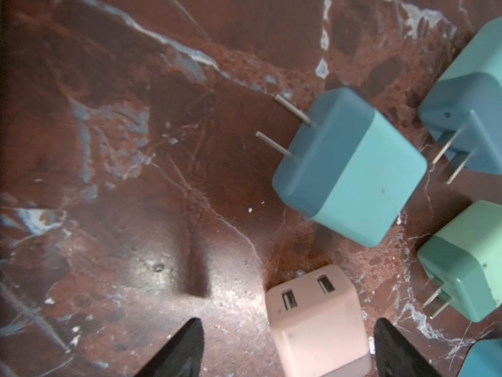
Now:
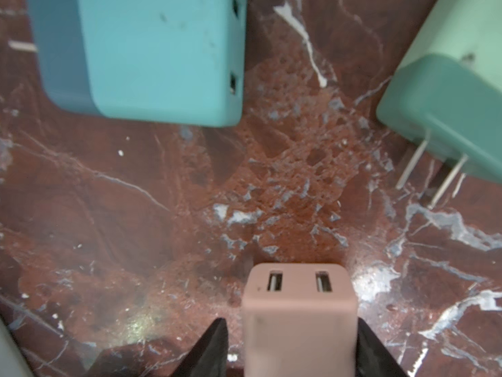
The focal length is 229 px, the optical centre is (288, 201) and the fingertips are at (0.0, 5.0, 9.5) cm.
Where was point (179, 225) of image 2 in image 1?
[264, 276]
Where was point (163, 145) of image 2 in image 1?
[286, 217]
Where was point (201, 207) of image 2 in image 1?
[288, 269]
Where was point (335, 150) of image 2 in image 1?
[387, 261]
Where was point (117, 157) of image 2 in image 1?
[245, 212]
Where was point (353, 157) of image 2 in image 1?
[393, 268]
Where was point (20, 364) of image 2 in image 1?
out of view
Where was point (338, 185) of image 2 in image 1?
[378, 281]
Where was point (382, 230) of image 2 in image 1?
[388, 315]
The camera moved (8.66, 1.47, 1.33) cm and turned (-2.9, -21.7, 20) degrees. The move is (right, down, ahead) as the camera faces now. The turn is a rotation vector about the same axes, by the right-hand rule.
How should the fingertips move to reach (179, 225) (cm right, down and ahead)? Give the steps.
Same point in image 1: (264, 276)
Lens distortion: small
Without the rotation = (264, 276) rotated by (2.9, 21.7, -20) degrees = (377, 255)
Shift in x = 377 - 179 = 198 px
Pixels from centre = 377 - 288 = 89 px
Depth = (focal length * move right - pixels from centre * move ahead) / shift = (229 * 8.66 - 89 * 1.33) / 198 = (1983.14 - 118.37) / 198 = 1864.77 / 198 = 9.4 cm
Right of the camera = (x - centre x) * depth / focal length = (179 - 288) * 9.4 / 229 = -4.5 cm
Down from the camera = (y - centre y) * depth / focal length = (225 - 201) * 9.4 / 229 = 1.0 cm
Offset = (right, down, depth) - fingertips = (-4.5, 1.0, 9.4) - (0.0, 5.0, 9.5) = (-4.5, -4.0, -0.1) cm
Between the fingers? no
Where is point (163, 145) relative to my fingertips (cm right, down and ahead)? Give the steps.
Same point in image 1: (286, 217)
Lens distortion: small
Without the rotation = (286, 217) rotated by (2.9, 21.7, -20) degrees = (379, 190)
Shift in x = 379 - 163 = 216 px
Pixels from centre = 379 - 288 = 91 px
Depth = (focal length * move right - pixels from centre * move ahead) / shift = (229 * 8.66 - 91 * 1.33) / 216 = (1983.14 - 121.03) / 216 = 1862.11 / 216 = 8.6 cm
Right of the camera = (x - centre x) * depth / focal length = (163 - 288) * 8.6 / 229 = -4.7 cm
Down from the camera = (y - centre y) * depth / focal length = (145 - 201) * 8.6 / 229 = -2.1 cm
Offset = (right, down, depth) - fingertips = (-4.7, -2.1, 8.6) - (0.0, 5.0, 9.5) = (-4.7, -7.1, -0.9) cm
Between the fingers? no
